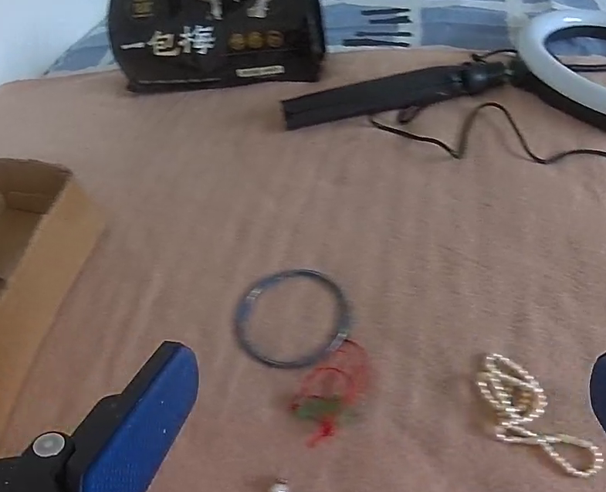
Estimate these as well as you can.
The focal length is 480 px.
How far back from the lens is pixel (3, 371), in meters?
Around 0.280 m.
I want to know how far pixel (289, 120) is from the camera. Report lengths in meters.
Close to 0.408 m.
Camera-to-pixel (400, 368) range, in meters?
Around 0.263 m.
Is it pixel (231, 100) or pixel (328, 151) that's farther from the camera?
Pixel (231, 100) is farther.
